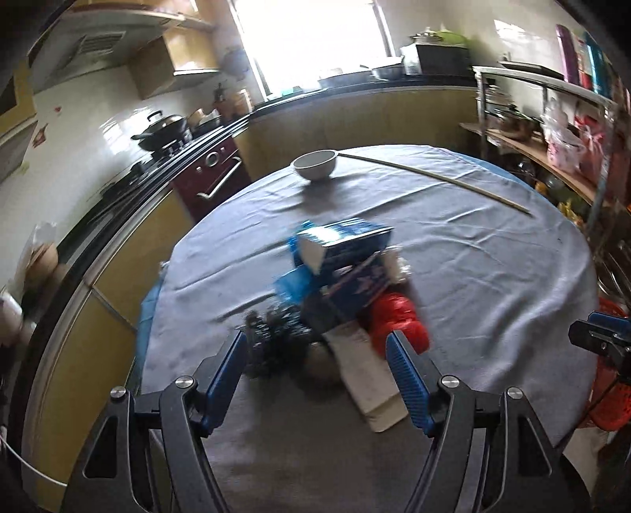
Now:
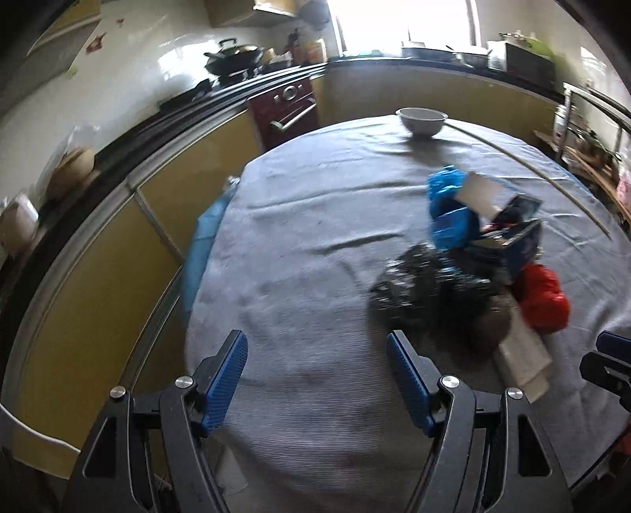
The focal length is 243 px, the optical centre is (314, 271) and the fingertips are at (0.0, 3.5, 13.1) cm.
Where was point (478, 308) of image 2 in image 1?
[303, 355]
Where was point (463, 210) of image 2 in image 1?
[297, 270]
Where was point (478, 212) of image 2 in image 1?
[310, 268]
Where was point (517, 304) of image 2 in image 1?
[368, 336]
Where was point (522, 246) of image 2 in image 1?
[355, 286]
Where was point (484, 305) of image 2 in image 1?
[305, 352]
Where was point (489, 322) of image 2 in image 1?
[312, 366]
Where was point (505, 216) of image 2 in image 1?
[339, 262]
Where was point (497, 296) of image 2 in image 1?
[317, 341]
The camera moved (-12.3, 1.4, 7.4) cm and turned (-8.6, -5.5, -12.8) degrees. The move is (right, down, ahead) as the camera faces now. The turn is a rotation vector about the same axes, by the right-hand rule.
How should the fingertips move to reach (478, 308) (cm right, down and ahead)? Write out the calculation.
Match in image 1: (303, 355)
Lens distortion: too large to triangulate
Depth ≈ 14.4 cm
Right of the camera ≈ 11.8 cm
Down from the camera ≈ 2.7 cm
Offset = (right, down, depth) - fingertips = (11.8, 2.7, 14.4) - (0.0, 3.5, 13.1) = (11.8, -0.8, 1.3) cm
Between the fingers? no
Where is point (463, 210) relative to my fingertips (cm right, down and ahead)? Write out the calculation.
Match in image 1: (297, 270)
Lens distortion: too large to triangulate
Depth ≈ 18.4 cm
Right of the camera ≈ 13.4 cm
Down from the camera ≈ -5.5 cm
Offset = (right, down, depth) - fingertips = (13.4, -5.5, 18.4) - (0.0, 3.5, 13.1) = (13.4, -9.0, 5.3) cm
Between the fingers? no
